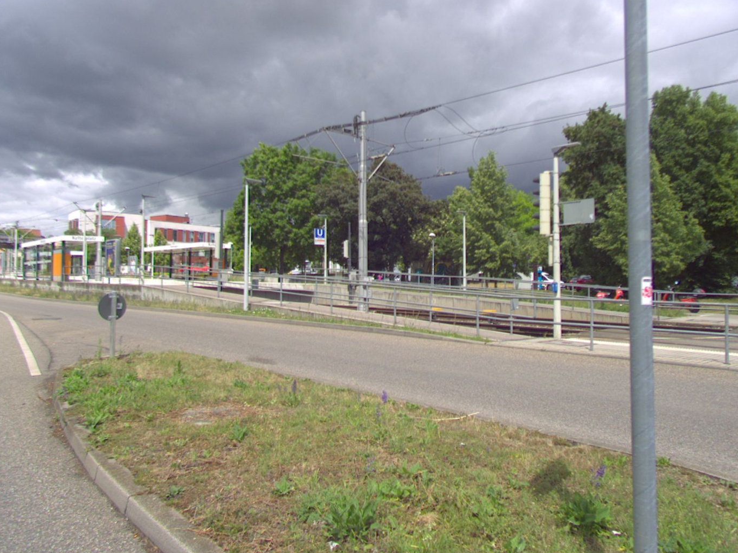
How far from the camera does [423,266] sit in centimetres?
4854

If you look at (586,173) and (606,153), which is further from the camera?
(586,173)

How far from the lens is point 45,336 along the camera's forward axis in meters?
12.1

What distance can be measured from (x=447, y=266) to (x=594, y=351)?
133 feet

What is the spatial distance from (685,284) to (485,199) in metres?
12.9

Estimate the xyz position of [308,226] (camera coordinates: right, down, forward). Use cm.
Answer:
(-497, -402, 4419)

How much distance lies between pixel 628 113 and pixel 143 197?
25.5 meters

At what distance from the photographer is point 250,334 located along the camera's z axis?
12.4 meters

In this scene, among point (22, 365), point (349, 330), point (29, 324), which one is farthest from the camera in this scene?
point (29, 324)

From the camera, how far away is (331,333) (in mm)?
12338

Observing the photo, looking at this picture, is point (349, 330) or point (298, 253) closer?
point (349, 330)

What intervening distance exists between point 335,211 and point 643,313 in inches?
902

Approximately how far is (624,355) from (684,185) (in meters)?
26.4

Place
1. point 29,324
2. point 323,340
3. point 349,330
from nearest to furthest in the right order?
point 323,340 < point 349,330 < point 29,324

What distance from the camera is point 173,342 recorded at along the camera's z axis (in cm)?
1096

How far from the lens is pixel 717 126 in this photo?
3131 centimetres

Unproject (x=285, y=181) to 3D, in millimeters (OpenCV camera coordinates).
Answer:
(-7441, -8291, 47916)

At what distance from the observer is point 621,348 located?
32.3ft

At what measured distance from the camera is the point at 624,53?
1883 millimetres

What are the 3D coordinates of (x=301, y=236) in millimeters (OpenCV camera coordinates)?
(-5519, -3217, 44045)

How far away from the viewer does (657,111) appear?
1855 millimetres

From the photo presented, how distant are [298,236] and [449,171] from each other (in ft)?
82.4

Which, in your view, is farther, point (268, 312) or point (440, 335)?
point (268, 312)
